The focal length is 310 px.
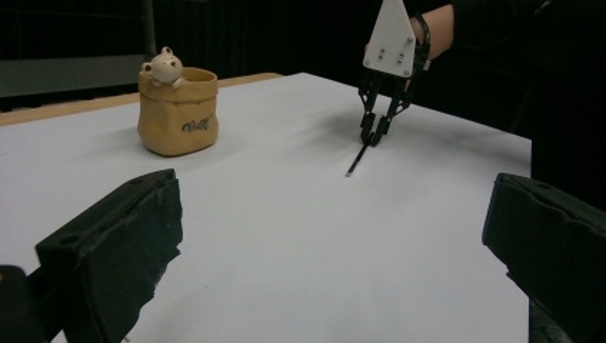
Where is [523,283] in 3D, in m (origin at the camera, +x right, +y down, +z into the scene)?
(0.055, 0.028, 0.077)

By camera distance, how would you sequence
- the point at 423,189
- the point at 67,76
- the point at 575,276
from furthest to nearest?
the point at 67,76
the point at 423,189
the point at 575,276

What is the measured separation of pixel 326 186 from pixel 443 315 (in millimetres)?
158

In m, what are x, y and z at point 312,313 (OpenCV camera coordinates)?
(0.006, 0.087, 0.190)

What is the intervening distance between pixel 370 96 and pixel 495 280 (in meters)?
0.260

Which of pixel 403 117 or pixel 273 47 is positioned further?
pixel 273 47

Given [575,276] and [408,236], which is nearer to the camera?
[575,276]

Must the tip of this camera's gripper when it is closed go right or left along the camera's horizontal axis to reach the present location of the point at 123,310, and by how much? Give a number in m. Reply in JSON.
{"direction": "left", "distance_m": 0.047}

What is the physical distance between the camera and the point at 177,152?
323 mm

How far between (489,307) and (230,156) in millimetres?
274

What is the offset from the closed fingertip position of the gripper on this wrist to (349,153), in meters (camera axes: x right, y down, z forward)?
(0.050, -0.031, 0.285)

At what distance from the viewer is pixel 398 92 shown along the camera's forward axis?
39.5cm

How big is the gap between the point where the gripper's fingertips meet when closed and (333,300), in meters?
0.116

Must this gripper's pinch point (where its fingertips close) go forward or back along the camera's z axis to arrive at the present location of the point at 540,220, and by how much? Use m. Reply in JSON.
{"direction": "back", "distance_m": 0.041}

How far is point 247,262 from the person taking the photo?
8.56 inches

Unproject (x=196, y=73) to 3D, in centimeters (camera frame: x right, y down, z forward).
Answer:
(-12.2, -11.3, 35.5)

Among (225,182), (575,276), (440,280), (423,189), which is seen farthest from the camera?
(423,189)

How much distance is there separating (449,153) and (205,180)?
1.121 ft

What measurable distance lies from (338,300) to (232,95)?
427mm

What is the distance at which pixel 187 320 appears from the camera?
174 millimetres

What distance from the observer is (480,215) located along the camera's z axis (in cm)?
31.7

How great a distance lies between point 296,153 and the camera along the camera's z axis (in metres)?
0.377

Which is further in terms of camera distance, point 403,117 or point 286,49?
point 286,49

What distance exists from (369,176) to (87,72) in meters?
1.707

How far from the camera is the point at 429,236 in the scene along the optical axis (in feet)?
0.896

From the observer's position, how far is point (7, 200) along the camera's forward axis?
23.5 centimetres

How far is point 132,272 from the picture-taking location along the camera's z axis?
67mm
